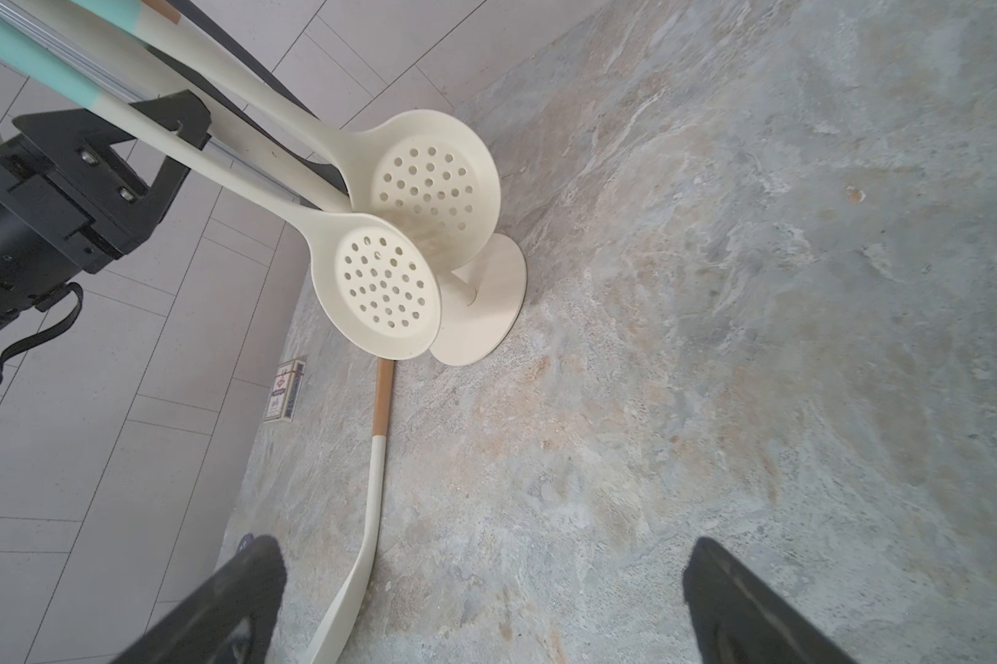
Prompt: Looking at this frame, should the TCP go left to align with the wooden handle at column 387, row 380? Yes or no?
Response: yes

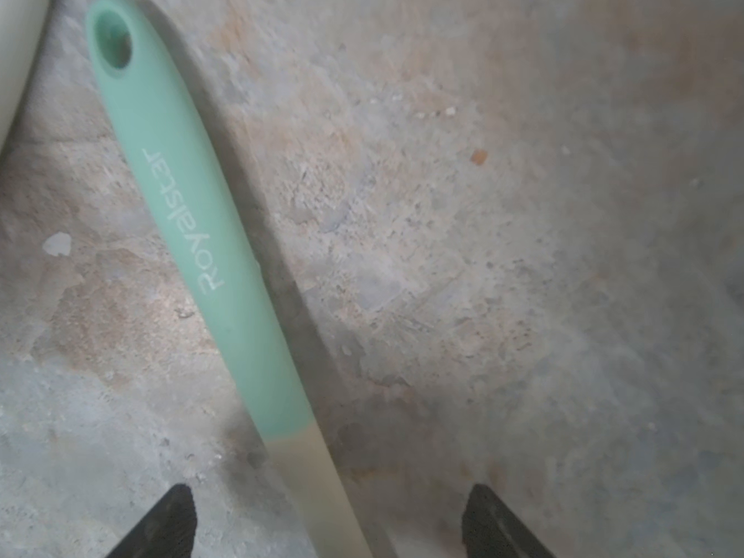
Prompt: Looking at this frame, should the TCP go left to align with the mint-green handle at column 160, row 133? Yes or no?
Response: yes

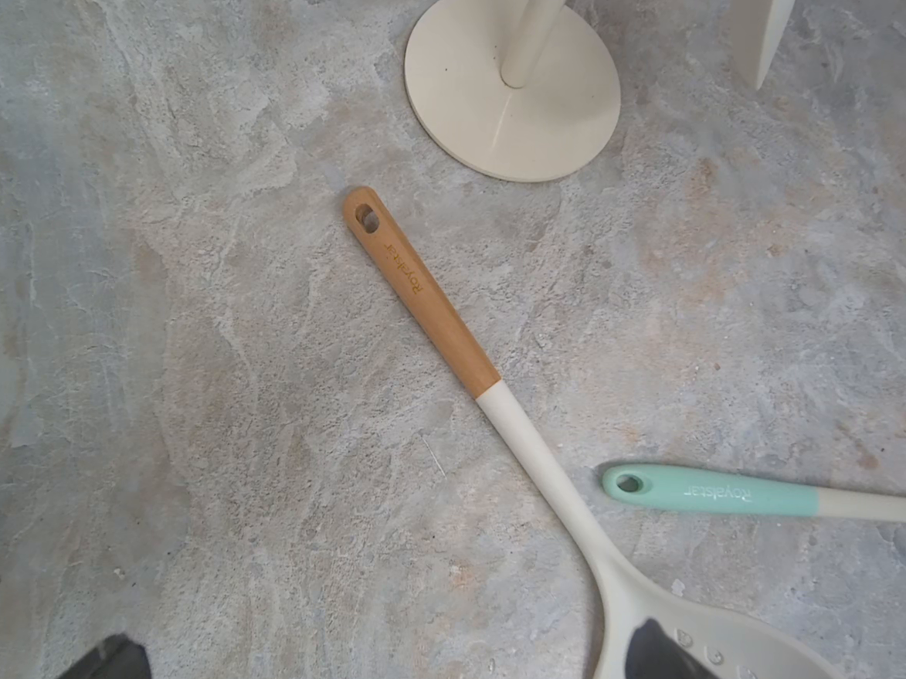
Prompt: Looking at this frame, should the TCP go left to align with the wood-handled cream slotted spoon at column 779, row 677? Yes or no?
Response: no

